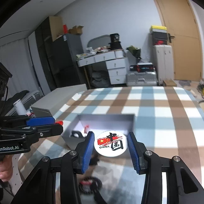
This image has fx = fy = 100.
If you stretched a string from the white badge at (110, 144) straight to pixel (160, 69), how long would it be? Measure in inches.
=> The 3D distance between the white badge at (110, 144) and pixel (160, 69) comes to 62.1 inches.
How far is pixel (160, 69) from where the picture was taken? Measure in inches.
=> The depth of pixel (160, 69) is 49.8 inches.
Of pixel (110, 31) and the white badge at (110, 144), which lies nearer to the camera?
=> Of pixel (110, 31) and the white badge at (110, 144), the shallower in depth is the white badge at (110, 144).
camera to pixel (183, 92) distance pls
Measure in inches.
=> From where the picture was taken, pixel (183, 92) is about 14.6 inches away.
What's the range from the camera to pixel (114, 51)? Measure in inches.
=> The range from the camera to pixel (114, 51) is 58.4 inches.
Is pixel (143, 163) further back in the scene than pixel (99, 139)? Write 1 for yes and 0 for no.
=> 0
